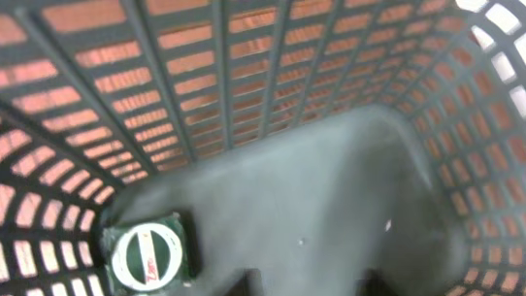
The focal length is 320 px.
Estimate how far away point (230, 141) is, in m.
0.317
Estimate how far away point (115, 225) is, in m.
0.294
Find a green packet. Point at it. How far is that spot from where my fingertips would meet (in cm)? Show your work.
Where the fingertips would meet: pixel (304, 286), depth ~ 9.5 cm
Green packet: pixel (144, 246), depth ~ 27.9 cm
Forward = object depth - fingertip depth = 27.9 - 9.5 = 18.4 cm
Right of the fingertips ~ -14.4 cm
Down from the fingertips ~ 3.0 cm
Straight-line distance = sqrt(forward**2 + right**2 + down**2) = sqrt(18.4**2 + (-14.4)**2 + 3.0**2) = 23.6 cm
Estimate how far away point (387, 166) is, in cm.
39.0
